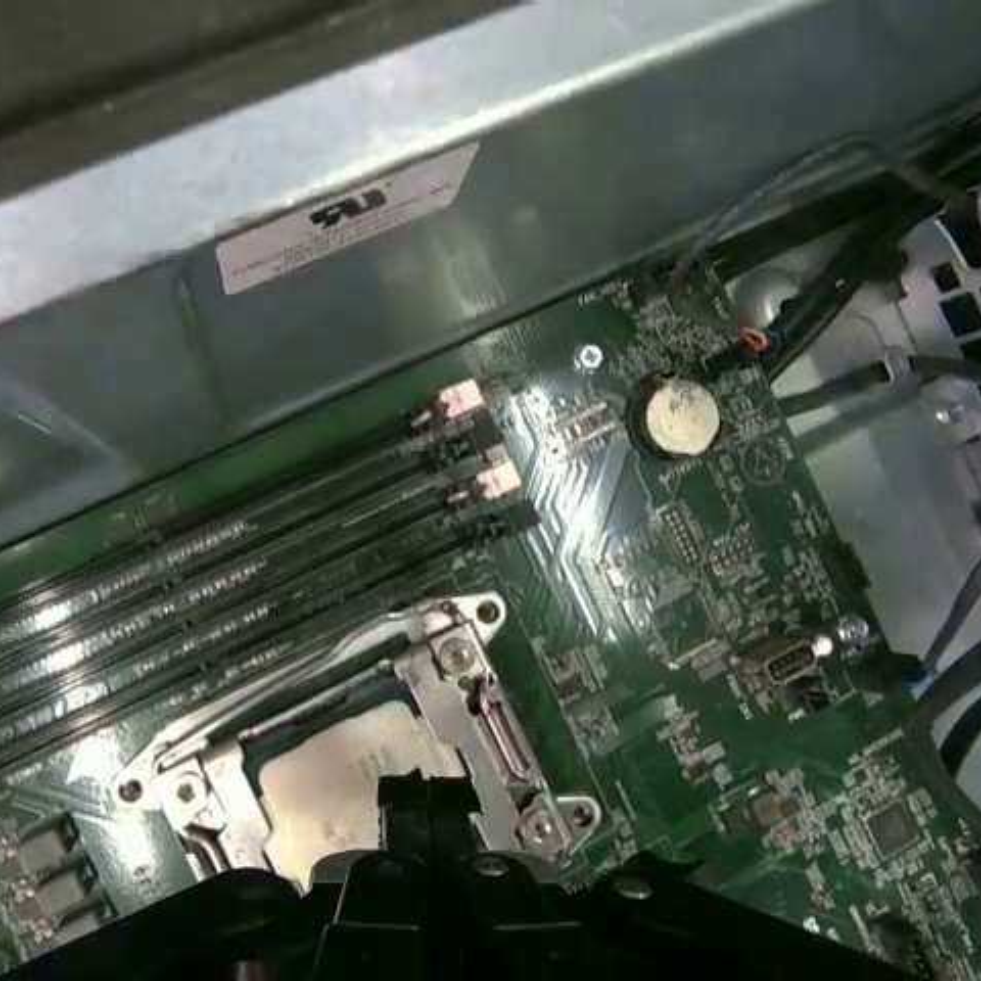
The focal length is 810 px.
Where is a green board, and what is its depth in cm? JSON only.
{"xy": [657, 567], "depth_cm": 21.1}
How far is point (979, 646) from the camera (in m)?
0.179
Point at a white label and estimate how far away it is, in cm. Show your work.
Pixel: (389, 203)
Edge pixels: (221, 270), (467, 169)
Size in pixels = √((467 - 221)² + (270 - 169)²) = 266 px
Physical size ≈ 3.0 cm
Depth = focal length · physical size / size in pixels = 810 · 3.0 / 266 = 9.1 cm
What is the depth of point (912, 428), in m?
0.239
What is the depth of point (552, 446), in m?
0.209
